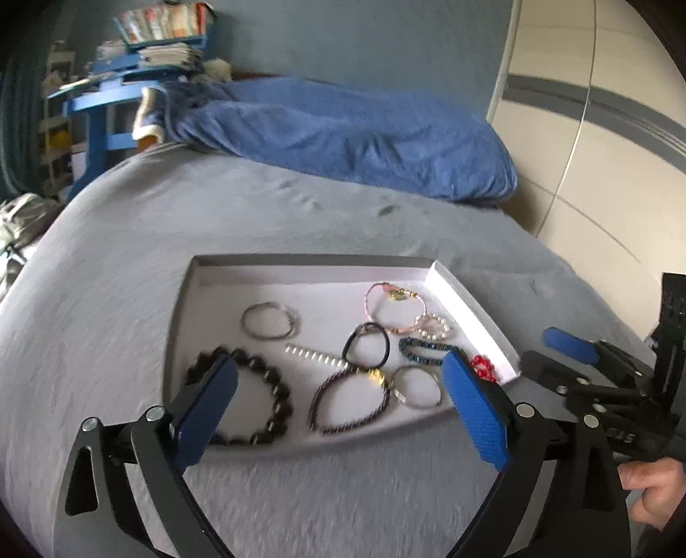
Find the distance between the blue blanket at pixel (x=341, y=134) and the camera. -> 0.763 m.
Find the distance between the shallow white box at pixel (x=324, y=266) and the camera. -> 0.289 m.
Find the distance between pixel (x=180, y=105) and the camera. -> 0.620 m.
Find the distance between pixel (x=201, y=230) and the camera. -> 0.340 m.
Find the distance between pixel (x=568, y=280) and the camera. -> 0.528 m.
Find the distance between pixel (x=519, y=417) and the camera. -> 0.062 m.
